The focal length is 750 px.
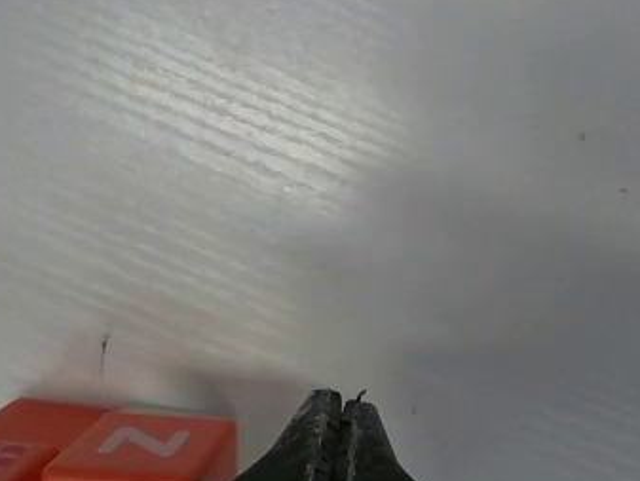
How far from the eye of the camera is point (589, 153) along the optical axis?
0.17 meters

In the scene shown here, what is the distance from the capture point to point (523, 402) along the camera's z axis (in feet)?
0.59

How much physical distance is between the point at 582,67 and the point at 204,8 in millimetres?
86

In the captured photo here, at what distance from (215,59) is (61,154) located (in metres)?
0.04

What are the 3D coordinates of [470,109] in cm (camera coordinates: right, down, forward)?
(3.4, -3.0, 17.3)

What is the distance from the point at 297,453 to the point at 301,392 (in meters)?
0.08

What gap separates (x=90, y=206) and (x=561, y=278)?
4.55 inches

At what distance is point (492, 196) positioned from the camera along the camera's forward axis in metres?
0.17

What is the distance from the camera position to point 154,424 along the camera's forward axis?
0.521 feet

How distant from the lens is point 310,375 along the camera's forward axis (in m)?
0.19

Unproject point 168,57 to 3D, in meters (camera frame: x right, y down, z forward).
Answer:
(-0.035, -0.041, 0.181)

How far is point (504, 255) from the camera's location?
176 mm

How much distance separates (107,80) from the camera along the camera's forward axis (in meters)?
0.18

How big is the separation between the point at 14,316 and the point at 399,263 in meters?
0.10

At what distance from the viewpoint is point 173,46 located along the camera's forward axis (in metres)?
0.18

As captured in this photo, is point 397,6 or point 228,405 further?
point 228,405

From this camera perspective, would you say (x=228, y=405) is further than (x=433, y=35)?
Yes

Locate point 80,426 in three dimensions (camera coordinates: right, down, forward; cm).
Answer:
(-5.8, 4.5, 18.0)

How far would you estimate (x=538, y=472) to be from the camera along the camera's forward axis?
18.3 centimetres

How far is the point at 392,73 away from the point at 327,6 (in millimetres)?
20

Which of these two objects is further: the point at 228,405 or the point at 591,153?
the point at 228,405
